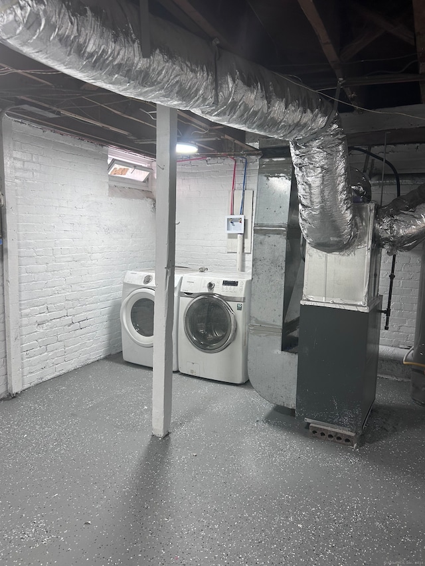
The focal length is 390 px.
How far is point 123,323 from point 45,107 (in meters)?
2.11

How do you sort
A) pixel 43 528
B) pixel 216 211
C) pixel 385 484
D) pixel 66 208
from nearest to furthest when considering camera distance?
pixel 43 528
pixel 385 484
pixel 66 208
pixel 216 211

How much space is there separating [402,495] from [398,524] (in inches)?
9.9

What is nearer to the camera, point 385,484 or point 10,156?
point 385,484

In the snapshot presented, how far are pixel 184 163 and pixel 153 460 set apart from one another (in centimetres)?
336

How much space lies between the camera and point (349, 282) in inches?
102

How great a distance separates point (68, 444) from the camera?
2555 mm

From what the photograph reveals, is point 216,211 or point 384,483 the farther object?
point 216,211

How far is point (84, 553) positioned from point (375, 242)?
242cm

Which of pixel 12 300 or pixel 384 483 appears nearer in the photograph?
pixel 384 483

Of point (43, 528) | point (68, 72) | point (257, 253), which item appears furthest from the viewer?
point (257, 253)

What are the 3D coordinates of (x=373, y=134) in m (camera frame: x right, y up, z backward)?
(1.21, 1.12, -2.91)

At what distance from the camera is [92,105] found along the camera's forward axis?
2766mm

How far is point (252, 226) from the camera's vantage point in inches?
172

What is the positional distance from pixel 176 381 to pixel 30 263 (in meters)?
1.70

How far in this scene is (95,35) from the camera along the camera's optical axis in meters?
1.08

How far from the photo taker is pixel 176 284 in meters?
3.87

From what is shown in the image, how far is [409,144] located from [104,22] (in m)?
3.26

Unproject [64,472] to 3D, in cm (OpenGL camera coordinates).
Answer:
(-87, -112, -227)

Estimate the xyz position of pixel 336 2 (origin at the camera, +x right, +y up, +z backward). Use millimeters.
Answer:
(618, 1402, -1925)

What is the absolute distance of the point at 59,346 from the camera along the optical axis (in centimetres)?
365

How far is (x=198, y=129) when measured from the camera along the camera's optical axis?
10.8 ft

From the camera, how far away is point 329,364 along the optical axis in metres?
2.65
